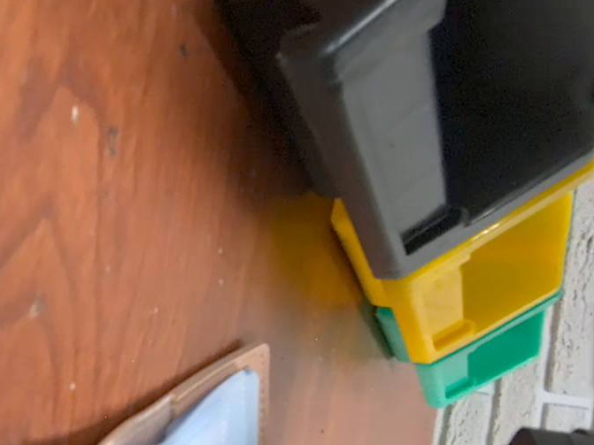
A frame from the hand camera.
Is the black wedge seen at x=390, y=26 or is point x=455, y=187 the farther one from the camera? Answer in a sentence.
Of the black wedge seen at x=390, y=26 and point x=455, y=187, the more remote from the camera is point x=455, y=187.
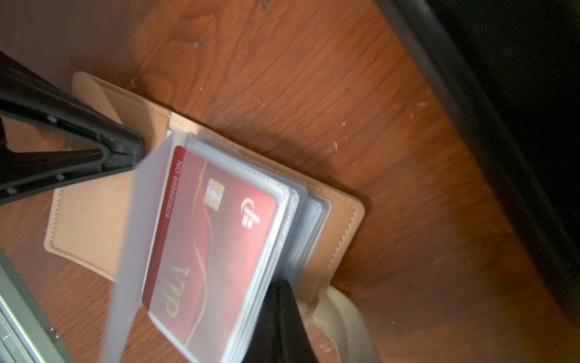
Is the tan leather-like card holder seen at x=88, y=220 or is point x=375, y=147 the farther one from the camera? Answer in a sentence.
Of the tan leather-like card holder seen at x=88, y=220 and point x=375, y=147, the more remote from the camera is the tan leather-like card holder seen at x=88, y=220.
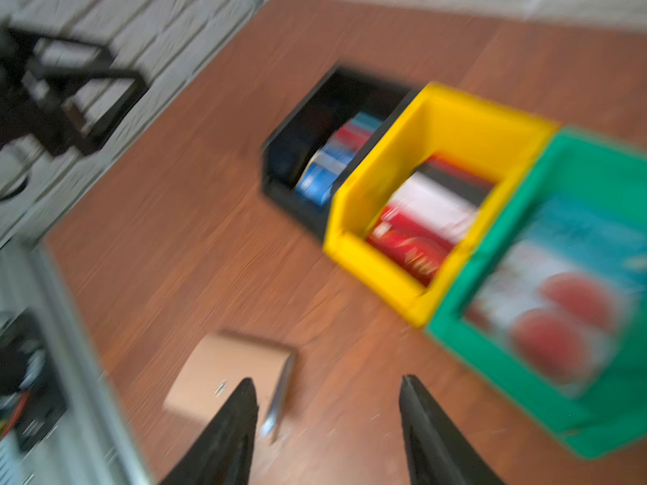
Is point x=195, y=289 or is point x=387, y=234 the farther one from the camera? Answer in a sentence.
Of point x=195, y=289 and point x=387, y=234, the more remote from the camera is point x=195, y=289.
